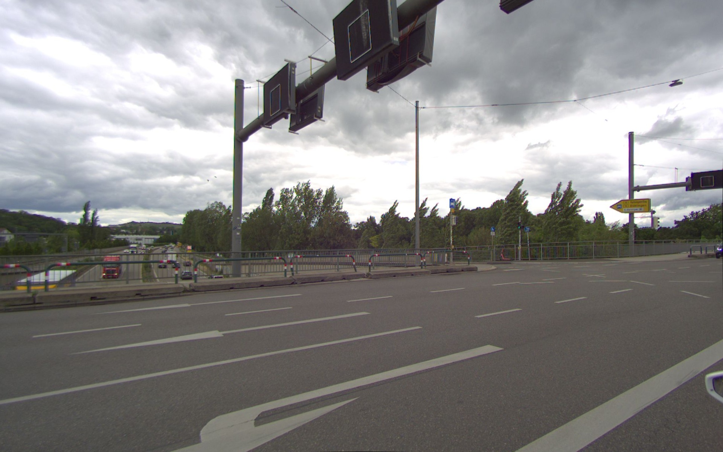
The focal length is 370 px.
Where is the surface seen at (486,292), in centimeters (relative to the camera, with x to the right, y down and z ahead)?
(330, 166, 1005)

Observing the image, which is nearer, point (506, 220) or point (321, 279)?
point (321, 279)

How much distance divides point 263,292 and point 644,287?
11.1m

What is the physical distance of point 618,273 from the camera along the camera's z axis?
15525 mm

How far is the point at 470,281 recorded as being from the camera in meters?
12.8

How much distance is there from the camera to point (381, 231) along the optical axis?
49569 mm

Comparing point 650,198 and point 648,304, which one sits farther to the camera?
point 650,198

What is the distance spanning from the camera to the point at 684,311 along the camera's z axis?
7.36 meters

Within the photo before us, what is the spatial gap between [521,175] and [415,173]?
1934 cm

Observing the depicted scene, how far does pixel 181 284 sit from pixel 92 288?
7.02ft

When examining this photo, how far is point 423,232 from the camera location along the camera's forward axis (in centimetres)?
5192

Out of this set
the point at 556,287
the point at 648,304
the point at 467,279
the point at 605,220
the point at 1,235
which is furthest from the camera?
the point at 1,235

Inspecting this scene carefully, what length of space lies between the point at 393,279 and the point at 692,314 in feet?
27.4

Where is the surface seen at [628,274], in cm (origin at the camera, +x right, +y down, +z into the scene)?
(1074, 177, 1506)

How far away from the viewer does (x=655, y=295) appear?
31.2 feet

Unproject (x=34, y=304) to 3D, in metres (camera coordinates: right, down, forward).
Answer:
(-8.05, 1.77, 9.05)

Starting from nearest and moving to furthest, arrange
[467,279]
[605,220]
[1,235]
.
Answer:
[467,279]
[605,220]
[1,235]

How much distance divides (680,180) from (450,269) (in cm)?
2392

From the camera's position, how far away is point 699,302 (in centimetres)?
837

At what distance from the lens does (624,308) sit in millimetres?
7660

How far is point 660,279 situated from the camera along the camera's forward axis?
42.7 feet

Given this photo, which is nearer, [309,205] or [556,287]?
[556,287]

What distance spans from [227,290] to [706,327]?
1094cm
